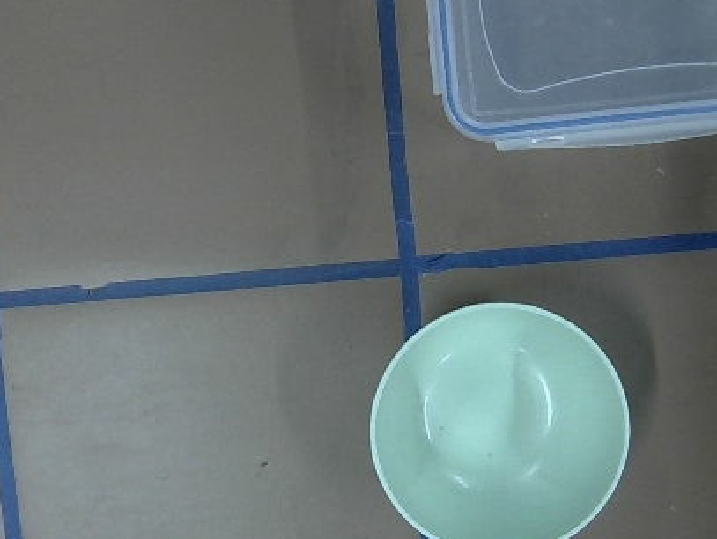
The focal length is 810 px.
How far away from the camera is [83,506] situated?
490mm

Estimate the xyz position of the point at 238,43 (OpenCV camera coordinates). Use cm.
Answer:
(-6.8, -12.9, 46.9)

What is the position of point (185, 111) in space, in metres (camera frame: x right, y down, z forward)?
(-0.099, -0.091, 0.473)

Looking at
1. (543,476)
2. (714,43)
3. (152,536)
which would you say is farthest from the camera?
(152,536)

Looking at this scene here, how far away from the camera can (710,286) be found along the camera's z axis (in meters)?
0.466

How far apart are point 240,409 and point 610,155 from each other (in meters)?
0.261

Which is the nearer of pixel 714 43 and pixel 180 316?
pixel 714 43

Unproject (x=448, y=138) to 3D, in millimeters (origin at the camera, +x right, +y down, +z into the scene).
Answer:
(52, -76, 467)

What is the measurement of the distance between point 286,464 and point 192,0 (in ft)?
0.898

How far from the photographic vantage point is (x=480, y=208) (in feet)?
1.539

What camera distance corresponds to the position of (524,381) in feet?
1.533

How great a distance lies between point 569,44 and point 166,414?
0.305m

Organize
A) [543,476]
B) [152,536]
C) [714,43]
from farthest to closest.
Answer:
1. [152,536]
2. [543,476]
3. [714,43]

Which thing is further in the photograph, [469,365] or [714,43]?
[469,365]

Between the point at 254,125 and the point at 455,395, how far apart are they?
0.194m

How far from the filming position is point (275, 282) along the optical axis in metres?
0.477

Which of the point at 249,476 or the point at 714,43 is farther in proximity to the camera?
the point at 249,476

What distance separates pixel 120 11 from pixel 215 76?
2.56 inches

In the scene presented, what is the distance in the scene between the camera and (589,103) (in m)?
0.391

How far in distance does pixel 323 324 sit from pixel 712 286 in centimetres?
22.8

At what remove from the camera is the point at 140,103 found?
0.474 metres

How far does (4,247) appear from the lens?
48.2 centimetres

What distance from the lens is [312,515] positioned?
485 millimetres
